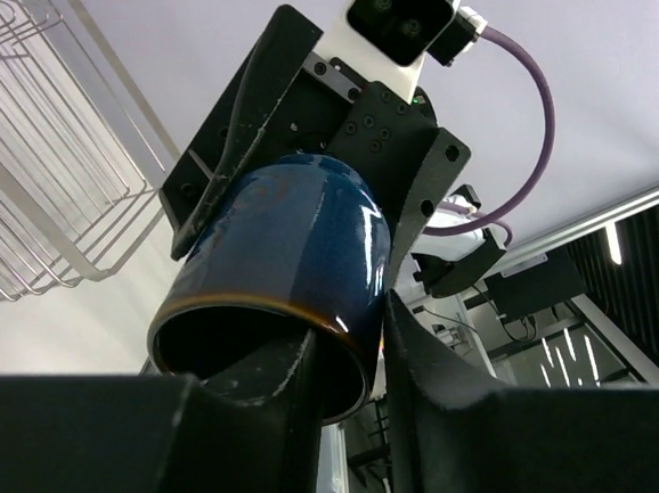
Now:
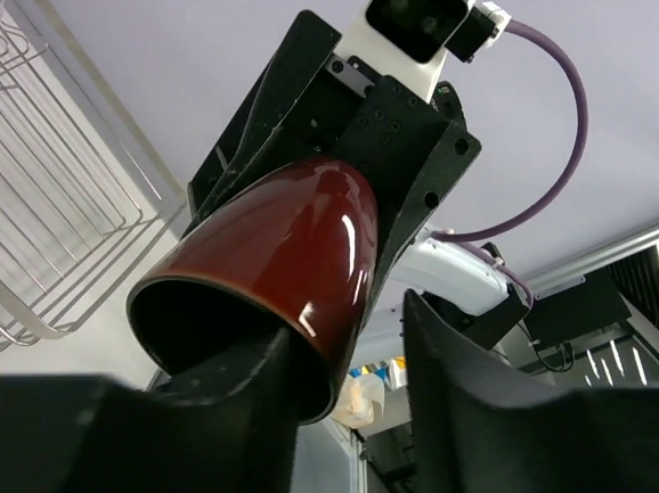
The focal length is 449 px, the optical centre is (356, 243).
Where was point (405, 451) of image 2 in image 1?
[370, 436]
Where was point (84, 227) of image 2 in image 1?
[97, 191]
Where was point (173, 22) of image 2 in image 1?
[177, 2]
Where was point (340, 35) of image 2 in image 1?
moved
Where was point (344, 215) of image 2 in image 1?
moved
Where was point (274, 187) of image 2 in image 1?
moved
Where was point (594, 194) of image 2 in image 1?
[556, 178]
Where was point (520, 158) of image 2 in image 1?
[493, 143]
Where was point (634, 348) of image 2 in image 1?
[586, 336]
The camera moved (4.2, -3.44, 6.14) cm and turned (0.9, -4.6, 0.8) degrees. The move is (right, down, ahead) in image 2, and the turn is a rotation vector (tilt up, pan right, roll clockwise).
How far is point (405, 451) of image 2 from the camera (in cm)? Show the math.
Match in image 1: (370, 436)
Lens distortion: small
With the camera's turn undone = (370, 436) rotated by (-0.9, 4.6, -0.8) degrees = (409, 445)
Shift in y = 445 - 451 = -6 px, too small to triangulate
Estimated depth ~ 425.9 cm
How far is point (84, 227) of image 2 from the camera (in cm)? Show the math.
Match in image 1: (97, 191)
Lens distortion: small
With the camera's turn undone = (97, 191) rotated by (-0.9, 4.6, -0.8) degrees = (143, 203)
Shift in x = 143 - 84 = 59 px
Pixels from centre = 143 - 356 = -213 px
Depth = (focal length * move right - pixels from centre * move ahead) / shift = (449 * 4.2 - (-213) * 6.14) / 59 = (1885.8 - (-1307.82)) / 59 = 3193.62 / 59 = 54.1 cm
